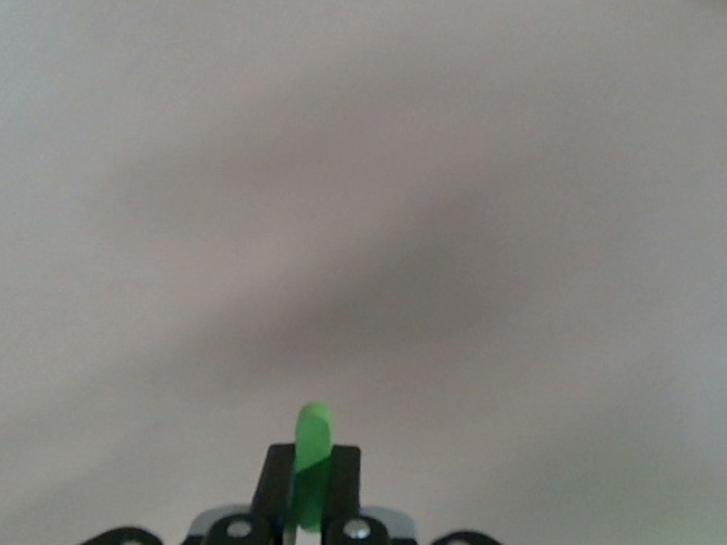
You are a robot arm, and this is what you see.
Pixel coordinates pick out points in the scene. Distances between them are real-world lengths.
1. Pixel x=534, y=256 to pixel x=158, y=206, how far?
6.2 in.
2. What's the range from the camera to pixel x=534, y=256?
10.8 in.
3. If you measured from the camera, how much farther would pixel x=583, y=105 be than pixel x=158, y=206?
1.5 in.
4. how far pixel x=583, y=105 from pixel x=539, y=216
2.0 in.
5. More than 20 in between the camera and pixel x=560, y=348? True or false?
False.
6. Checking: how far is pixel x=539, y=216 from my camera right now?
10.6 in.
